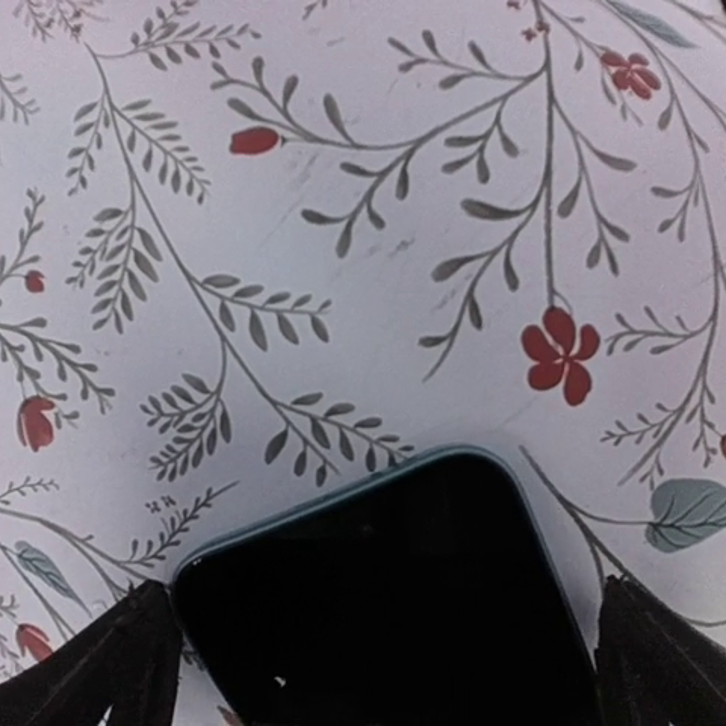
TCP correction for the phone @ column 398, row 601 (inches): right 0.1 / up 0.1
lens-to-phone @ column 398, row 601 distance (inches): 3.7
